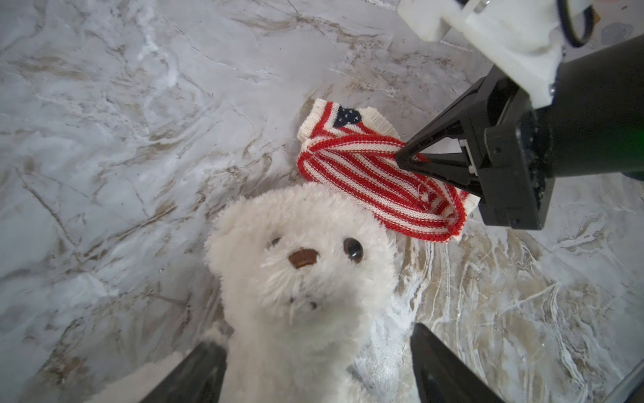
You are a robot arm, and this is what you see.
Input: Cutting a taut straight cable from the camera to each object, which object, the striped knit or the brown nose, gets the longer cable? Return JSON.
Output: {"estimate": "the striped knit"}
Input: First claim: the brown nose is closer to the camera than the striped knit. Second claim: the striped knit is closer to the camera than the brown nose. Which should be rejected, the first claim or the second claim? Return JSON.
Output: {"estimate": "the second claim"}
